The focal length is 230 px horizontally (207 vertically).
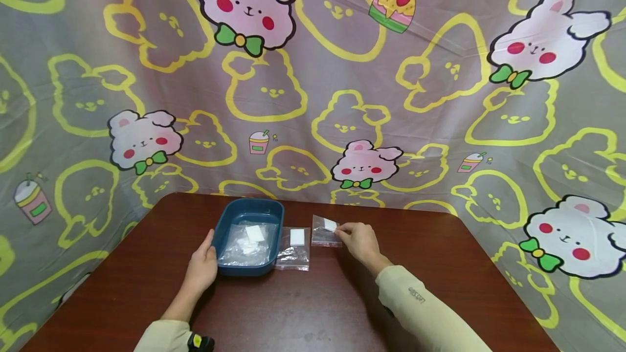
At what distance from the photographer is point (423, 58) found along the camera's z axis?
1.635ft

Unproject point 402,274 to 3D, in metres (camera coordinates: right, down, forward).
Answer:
(0.161, 0.195, 0.414)

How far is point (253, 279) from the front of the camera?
1.753ft

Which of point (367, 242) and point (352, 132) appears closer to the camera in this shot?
point (367, 242)

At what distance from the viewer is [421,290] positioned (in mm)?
387

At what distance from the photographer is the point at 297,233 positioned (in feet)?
2.183

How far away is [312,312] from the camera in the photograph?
48.5cm

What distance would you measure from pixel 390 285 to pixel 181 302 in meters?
0.368

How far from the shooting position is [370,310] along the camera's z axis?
0.499 m

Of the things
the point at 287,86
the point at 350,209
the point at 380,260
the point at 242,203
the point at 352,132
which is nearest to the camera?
the point at 380,260

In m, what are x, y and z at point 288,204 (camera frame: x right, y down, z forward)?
(-0.088, 0.108, 0.799)

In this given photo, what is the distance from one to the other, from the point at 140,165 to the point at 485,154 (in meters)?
0.974

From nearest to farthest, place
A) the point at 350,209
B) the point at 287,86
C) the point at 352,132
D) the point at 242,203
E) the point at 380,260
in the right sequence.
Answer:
the point at 380,260 < the point at 287,86 < the point at 352,132 < the point at 242,203 < the point at 350,209

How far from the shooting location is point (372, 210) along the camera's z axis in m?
0.806

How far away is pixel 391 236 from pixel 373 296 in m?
0.236

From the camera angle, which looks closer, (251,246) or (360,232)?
(360,232)

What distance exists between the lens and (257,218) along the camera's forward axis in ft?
2.231

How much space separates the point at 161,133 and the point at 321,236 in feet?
1.762

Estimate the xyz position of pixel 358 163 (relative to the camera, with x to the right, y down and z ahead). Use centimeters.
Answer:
(13.2, -4.2, 67.7)

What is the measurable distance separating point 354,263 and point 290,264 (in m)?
0.165

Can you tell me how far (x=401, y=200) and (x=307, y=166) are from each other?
0.343 m

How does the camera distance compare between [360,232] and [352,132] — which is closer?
[360,232]

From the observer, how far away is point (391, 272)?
0.425 m
